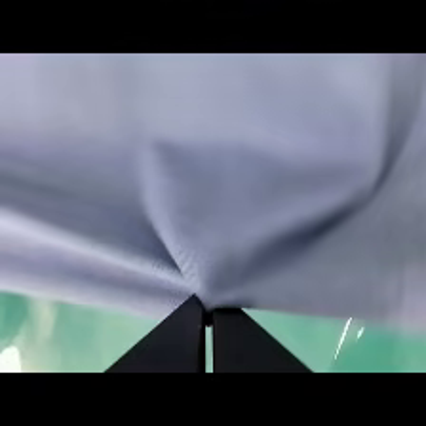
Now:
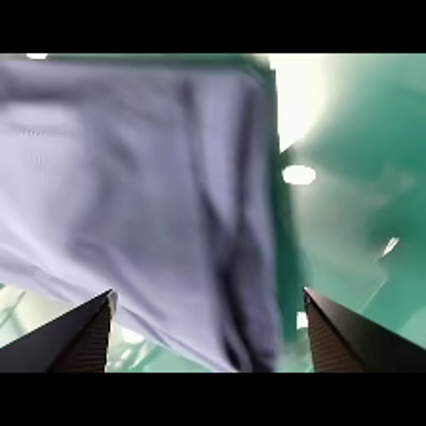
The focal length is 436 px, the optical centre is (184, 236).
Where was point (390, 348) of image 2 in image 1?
on the gripper
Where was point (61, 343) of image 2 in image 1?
on the gripper
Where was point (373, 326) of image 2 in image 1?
on the gripper
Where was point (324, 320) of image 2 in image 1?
on the gripper
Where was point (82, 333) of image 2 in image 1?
on the gripper
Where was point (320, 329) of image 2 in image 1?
on the gripper
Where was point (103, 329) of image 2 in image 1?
on the gripper
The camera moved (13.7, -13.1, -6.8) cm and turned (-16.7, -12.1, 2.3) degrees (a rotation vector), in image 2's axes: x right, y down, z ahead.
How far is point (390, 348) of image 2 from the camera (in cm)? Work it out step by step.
Match in image 1: it moves with the camera, so can't triangulate
Depth by eye ~ 11.5 cm
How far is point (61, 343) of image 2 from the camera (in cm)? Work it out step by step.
Match in image 1: it moves with the camera, so can't triangulate
Depth by eye ~ 12.2 cm
